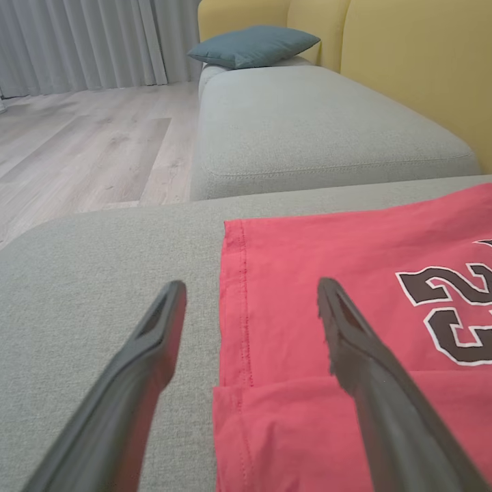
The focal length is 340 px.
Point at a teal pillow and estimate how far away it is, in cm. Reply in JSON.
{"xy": [248, 48], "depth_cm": 146.5}
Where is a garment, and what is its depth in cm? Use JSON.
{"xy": [482, 270], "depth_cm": 26.5}
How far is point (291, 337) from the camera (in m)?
0.235
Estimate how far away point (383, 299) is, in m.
0.256
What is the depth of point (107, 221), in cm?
42.0
